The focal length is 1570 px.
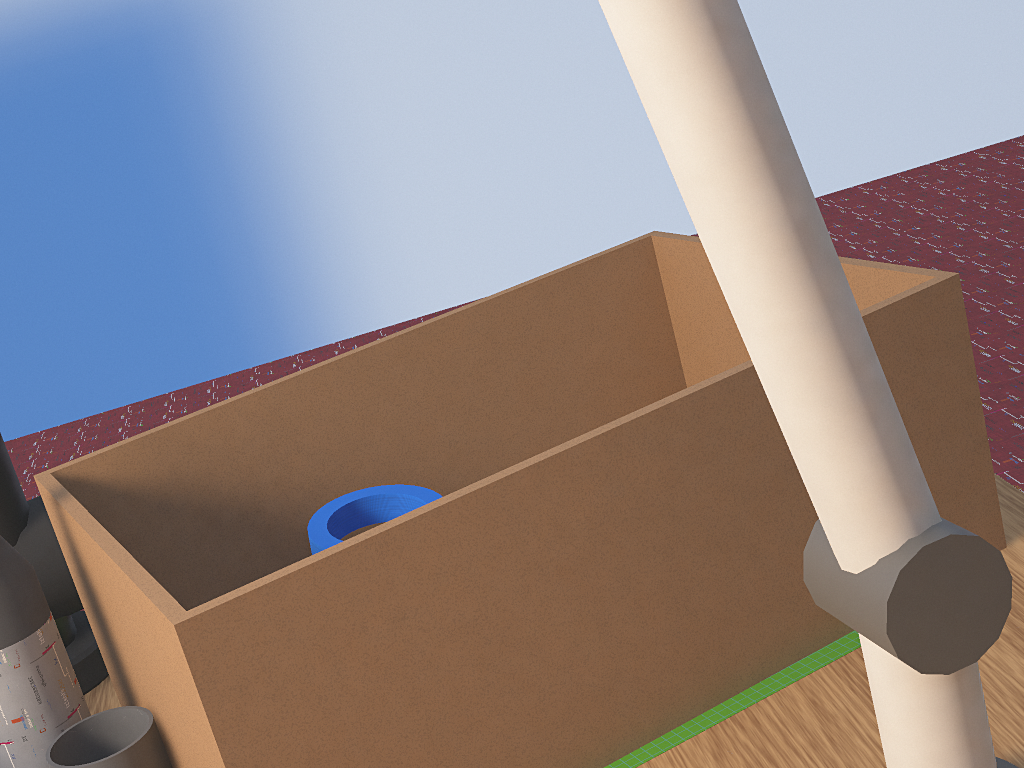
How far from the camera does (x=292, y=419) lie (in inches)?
51.98

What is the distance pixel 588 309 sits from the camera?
1.44 m

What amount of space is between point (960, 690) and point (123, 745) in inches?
24.50

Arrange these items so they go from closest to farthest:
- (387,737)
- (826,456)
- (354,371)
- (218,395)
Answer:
1. (826,456)
2. (387,737)
3. (354,371)
4. (218,395)

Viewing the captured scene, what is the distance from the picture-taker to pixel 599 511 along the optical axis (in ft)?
3.32

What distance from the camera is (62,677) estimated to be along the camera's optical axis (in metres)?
1.14

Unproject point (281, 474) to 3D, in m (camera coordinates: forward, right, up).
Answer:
(1.324, -0.194, -0.076)

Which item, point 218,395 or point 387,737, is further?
point 218,395

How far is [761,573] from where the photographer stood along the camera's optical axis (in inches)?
42.60

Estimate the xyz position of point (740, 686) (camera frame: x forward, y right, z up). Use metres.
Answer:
(1.089, 0.158, -0.209)

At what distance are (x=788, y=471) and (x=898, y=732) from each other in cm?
27.7

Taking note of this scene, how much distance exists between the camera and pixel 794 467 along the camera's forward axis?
1.08 metres

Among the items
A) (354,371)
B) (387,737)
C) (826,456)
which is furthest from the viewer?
(354,371)

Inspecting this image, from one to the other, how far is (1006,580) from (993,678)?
0.26 m

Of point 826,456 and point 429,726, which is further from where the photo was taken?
point 429,726

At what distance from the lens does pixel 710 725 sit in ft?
3.48

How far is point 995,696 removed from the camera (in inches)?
39.69

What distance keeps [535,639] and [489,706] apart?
0.168 ft

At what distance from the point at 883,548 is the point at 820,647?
0.35 metres

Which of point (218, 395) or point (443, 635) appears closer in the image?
point (443, 635)

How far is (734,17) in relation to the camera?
69.9 centimetres

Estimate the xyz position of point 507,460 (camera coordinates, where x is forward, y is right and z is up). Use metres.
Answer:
(1.423, -0.004, -0.069)

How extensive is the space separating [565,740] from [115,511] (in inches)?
17.45
